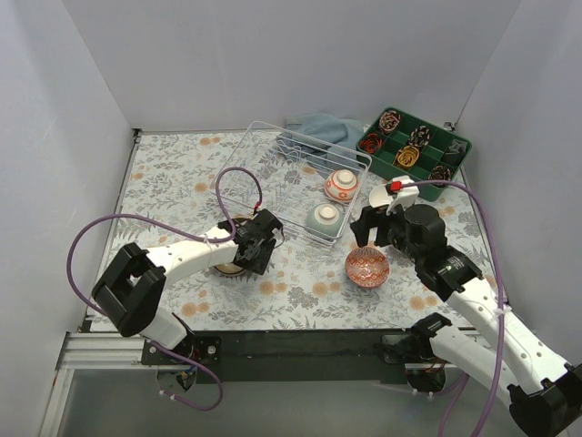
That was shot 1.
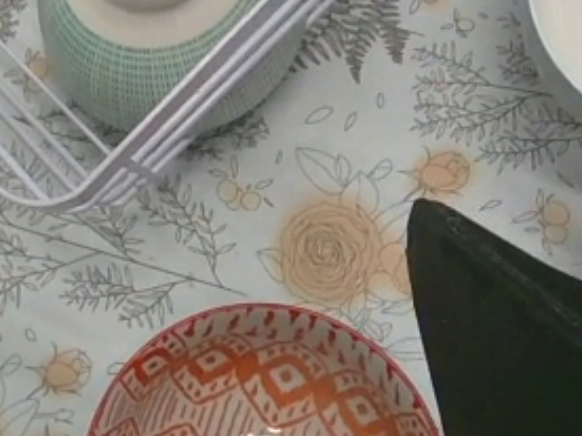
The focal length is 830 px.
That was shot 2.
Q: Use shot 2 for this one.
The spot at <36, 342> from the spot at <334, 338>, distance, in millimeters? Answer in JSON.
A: {"value_mm": 131}
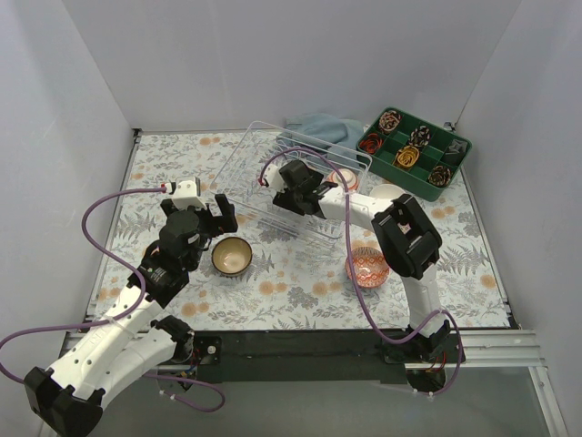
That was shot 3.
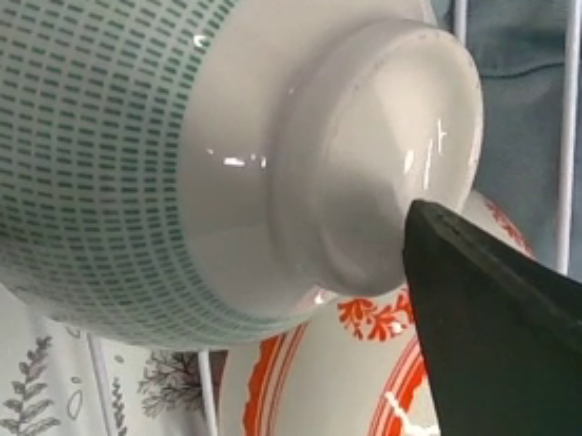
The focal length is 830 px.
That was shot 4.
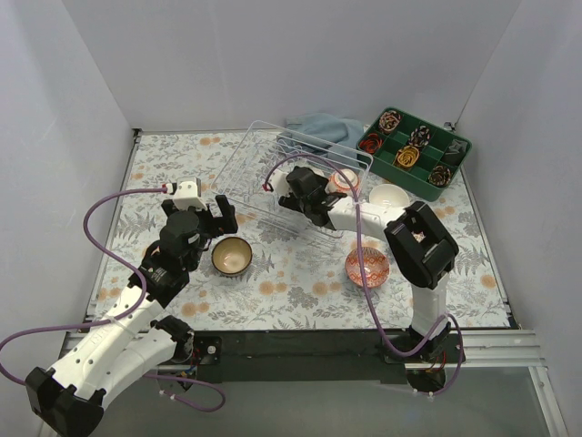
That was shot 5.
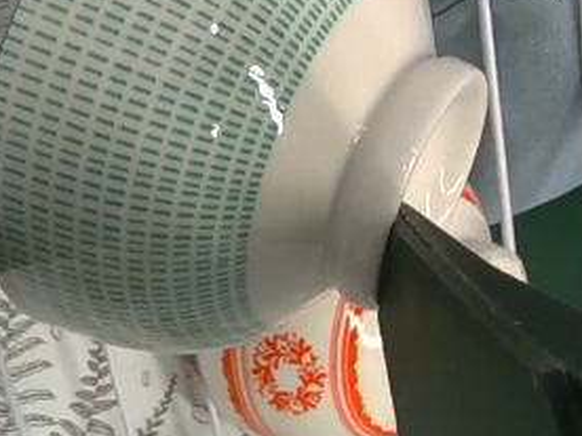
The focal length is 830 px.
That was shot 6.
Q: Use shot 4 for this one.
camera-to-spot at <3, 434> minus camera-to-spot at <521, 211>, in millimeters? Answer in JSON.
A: {"value_mm": -67}
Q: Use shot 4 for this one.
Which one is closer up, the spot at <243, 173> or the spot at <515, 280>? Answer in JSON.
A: {"value": "spot at <515, 280>"}
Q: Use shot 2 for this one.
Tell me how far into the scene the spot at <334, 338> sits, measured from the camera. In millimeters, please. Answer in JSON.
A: {"value_mm": 286}
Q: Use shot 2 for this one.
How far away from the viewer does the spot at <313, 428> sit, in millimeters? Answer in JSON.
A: {"value_mm": 317}
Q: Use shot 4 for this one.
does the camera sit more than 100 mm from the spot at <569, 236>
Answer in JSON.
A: {"value": true}
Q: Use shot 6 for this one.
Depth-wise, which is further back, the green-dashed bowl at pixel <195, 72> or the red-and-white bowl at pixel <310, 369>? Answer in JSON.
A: {"value": "red-and-white bowl"}
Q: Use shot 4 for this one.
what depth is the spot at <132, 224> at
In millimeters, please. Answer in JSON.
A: {"value_mm": 132}
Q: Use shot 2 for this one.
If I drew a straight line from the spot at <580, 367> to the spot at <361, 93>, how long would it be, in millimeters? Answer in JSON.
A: {"value_mm": 271}
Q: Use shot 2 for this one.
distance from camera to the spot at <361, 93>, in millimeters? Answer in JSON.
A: {"value_mm": 350}
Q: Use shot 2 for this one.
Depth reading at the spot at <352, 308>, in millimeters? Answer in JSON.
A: {"value_mm": 336}
